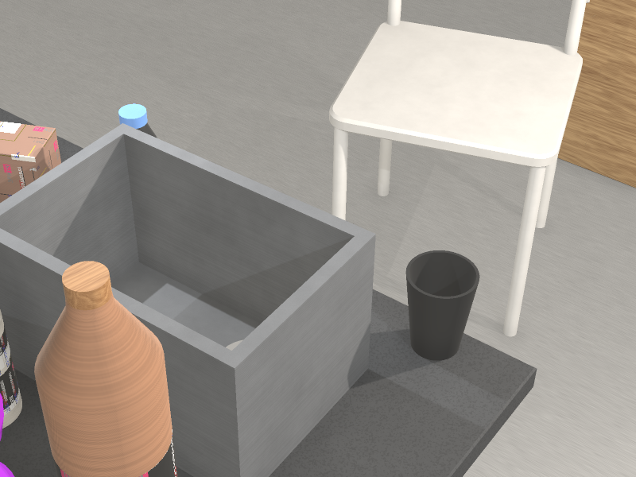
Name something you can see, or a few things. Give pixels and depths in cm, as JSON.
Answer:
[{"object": "cup", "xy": [438, 313], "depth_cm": 102.5}]

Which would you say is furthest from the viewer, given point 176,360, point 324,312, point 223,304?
point 223,304

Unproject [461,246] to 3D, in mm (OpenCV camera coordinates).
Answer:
(328, 19, 2493)

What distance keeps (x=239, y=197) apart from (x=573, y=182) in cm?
181.4

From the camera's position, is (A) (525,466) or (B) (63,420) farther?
(A) (525,466)

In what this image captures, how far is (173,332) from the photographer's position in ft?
2.821

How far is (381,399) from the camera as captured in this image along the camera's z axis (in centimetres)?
103.5

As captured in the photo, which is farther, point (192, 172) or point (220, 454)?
point (192, 172)

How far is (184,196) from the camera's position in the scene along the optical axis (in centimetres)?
107.0

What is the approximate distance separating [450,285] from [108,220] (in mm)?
351

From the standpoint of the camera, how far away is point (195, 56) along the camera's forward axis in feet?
10.314

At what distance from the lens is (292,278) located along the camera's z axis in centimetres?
103.8

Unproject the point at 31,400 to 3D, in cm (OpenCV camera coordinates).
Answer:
(-27.1, 15.3, 102.9)

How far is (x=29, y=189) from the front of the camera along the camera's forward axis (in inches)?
39.46

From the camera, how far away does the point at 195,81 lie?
3036 millimetres

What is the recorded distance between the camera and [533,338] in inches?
89.20

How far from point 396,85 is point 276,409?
4.351ft

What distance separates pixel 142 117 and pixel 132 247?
0.141 meters
